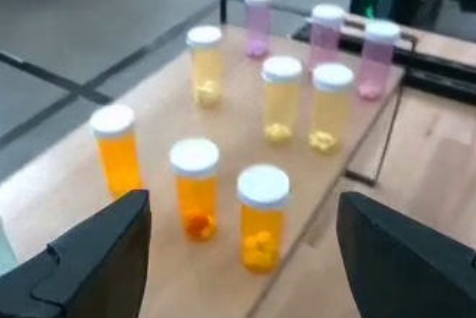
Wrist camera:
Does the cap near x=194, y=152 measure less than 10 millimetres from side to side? no
